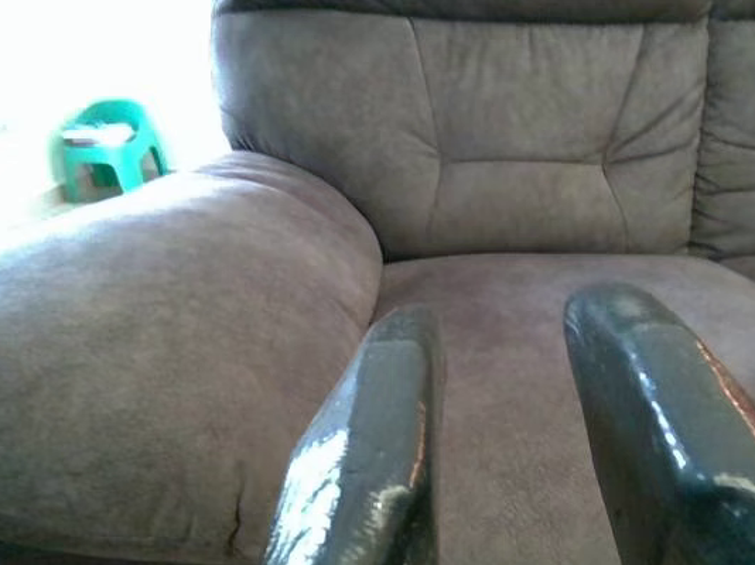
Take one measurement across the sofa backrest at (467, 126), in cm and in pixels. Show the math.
Actual span ~ 66.4 cm
Edges: (225, 126), (699, 126)
Span in pixels = 699 - 225 = 474 px
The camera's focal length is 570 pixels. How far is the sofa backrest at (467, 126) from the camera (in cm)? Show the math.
Distance from the camera = focal length * actual span / span in pixels = 570 * 66.4 / 474 = 79.8 cm
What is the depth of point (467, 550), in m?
0.362
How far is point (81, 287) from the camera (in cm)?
32.6
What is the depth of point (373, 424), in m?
0.061
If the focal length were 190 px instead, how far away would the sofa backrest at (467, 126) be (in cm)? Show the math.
Distance from the camera = focal length * actual span / span in pixels = 190 * 66.4 / 474 = 26.6 cm
